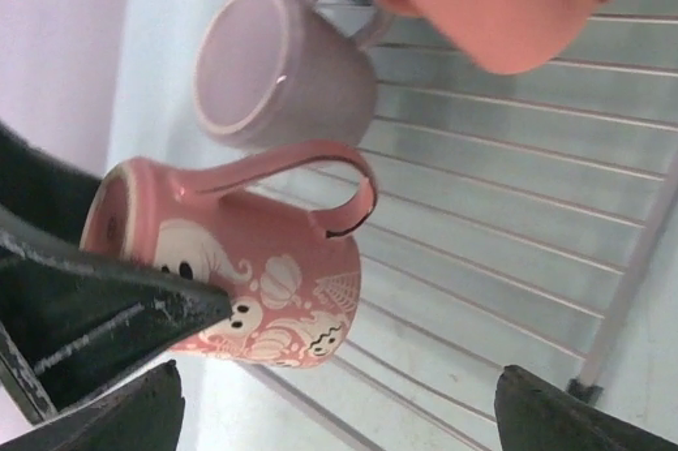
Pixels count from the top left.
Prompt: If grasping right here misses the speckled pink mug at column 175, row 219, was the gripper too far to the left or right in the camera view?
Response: right

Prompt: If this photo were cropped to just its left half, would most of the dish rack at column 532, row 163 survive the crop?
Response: no

